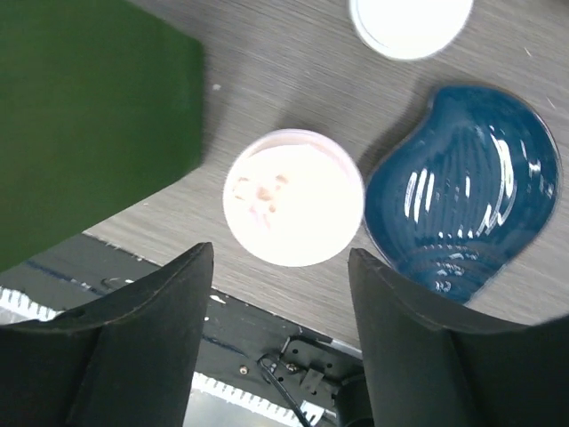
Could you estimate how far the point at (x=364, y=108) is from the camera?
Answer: around 30.9 cm
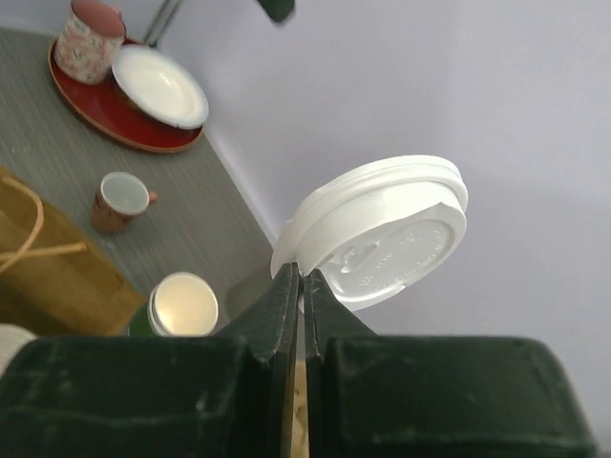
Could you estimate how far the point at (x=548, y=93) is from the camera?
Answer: around 54.0 cm
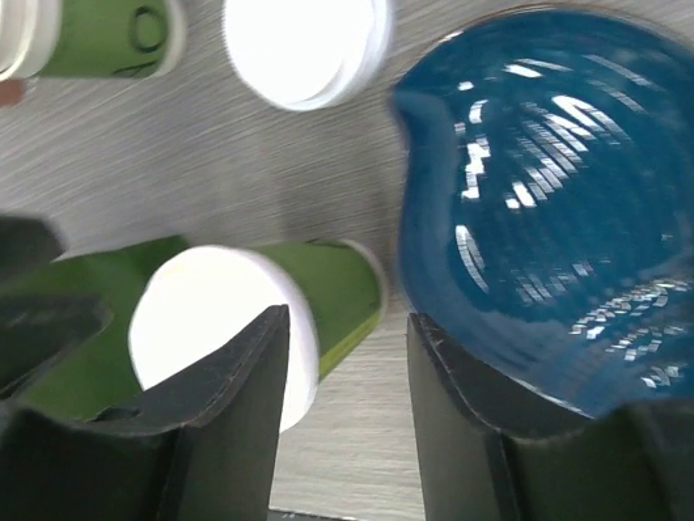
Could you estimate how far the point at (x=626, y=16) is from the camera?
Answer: around 21.9 cm
